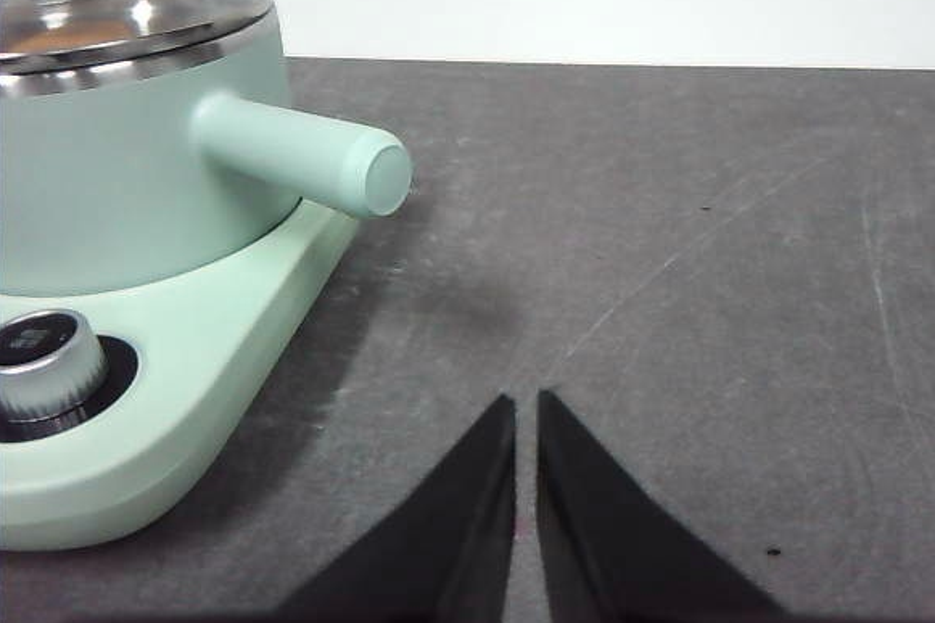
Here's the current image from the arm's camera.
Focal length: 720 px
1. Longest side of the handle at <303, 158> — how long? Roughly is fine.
Best guess, 4 inches.
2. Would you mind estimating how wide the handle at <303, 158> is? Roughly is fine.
About 1 inch across.
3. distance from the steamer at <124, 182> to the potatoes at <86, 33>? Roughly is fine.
That's roughly 2 inches.
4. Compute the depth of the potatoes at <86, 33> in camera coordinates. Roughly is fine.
Estimated at 10 inches.
